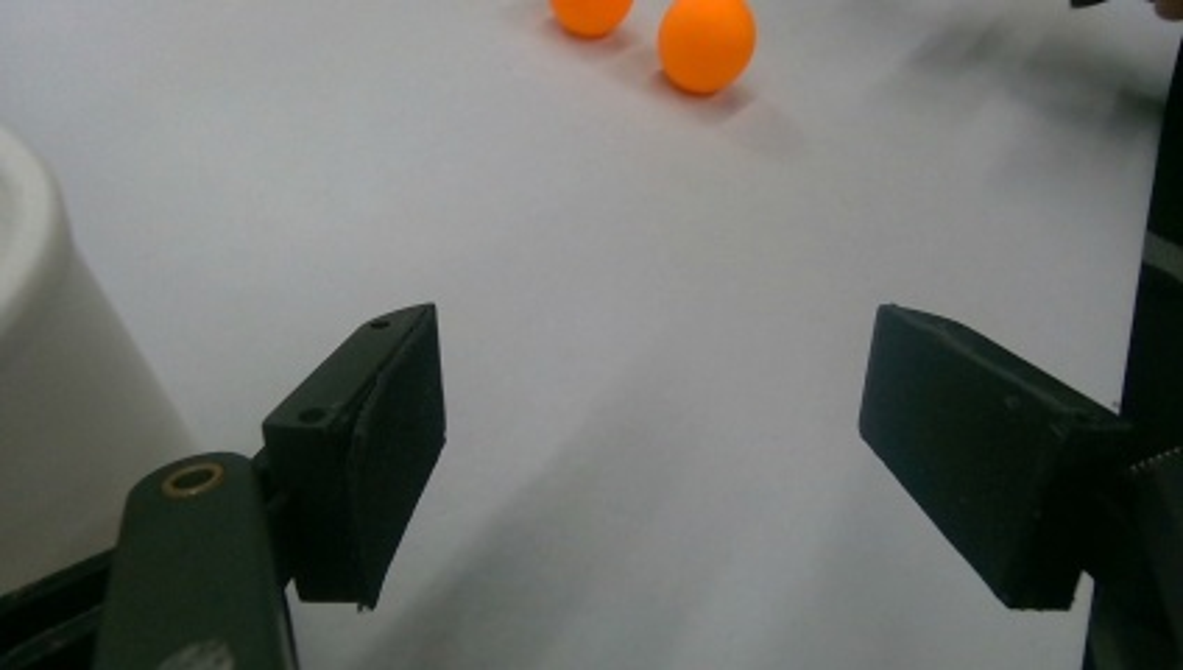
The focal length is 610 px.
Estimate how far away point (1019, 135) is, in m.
0.28
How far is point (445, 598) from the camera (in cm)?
12.8
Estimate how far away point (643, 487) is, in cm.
15.0
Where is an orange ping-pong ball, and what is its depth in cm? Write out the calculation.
Position in the image: (715, 40)
Opposite edges: (659, 47), (754, 47)
Span in pixels = 754 - 659 = 95 px
Physical span ~ 3.8 cm
Depth = focal length * physical span / span in pixels = 610 * 3.8 / 95 = 24.4 cm
